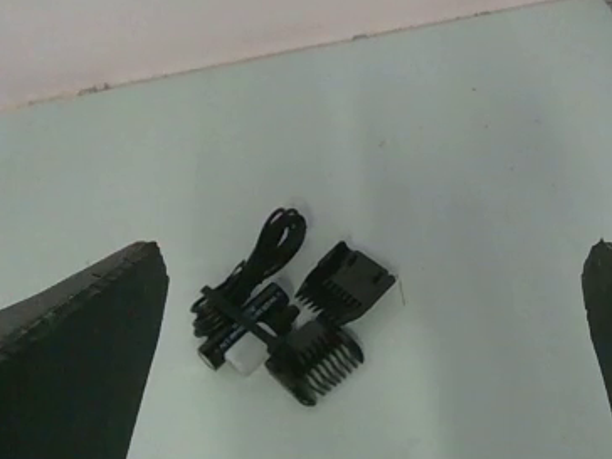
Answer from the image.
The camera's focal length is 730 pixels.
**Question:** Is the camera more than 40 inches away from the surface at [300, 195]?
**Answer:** no

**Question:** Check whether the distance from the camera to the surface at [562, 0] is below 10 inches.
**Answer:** no

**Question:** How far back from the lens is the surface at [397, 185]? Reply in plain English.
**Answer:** I'd estimate 21.4 inches.

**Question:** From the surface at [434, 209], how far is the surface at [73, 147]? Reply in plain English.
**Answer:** Straight line: 13.5 inches.

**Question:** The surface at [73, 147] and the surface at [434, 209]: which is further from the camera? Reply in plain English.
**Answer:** The surface at [73, 147].

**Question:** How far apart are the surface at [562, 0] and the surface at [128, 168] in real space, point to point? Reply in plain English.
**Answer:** Roughly 17.1 inches in a straight line.

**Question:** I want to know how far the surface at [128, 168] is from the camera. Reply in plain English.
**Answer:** Close to 24.8 inches.

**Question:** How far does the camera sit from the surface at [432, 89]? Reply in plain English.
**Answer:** I'd estimate 24.2 inches.

